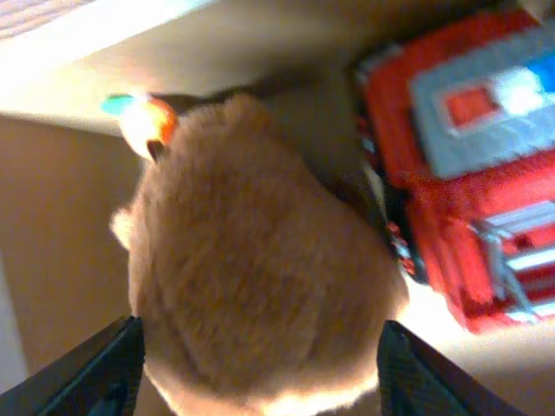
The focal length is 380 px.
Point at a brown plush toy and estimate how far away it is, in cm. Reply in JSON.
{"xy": [268, 292], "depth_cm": 9.6}
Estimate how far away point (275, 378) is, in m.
0.091
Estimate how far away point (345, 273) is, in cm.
10.5
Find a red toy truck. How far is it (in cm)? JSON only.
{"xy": [490, 101], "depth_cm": 9.1}
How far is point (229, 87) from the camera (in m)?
0.144
